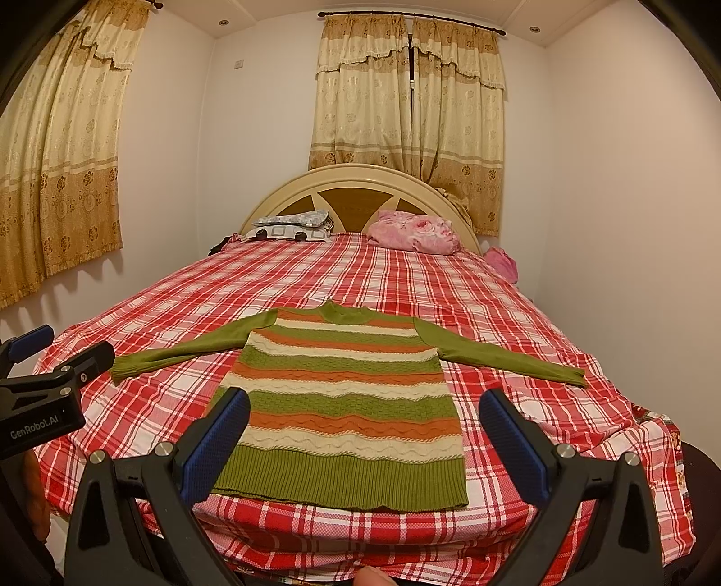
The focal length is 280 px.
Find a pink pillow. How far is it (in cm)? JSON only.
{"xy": [401, 231], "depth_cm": 162.8}
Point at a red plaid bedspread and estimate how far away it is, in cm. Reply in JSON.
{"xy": [296, 542], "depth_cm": 23.2}
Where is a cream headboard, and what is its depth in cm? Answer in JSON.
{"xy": [354, 190], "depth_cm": 189.7}
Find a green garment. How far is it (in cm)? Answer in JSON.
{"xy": [454, 349], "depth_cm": 59.0}
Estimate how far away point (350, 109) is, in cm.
165.8
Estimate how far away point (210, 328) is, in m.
0.632
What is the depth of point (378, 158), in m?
1.836
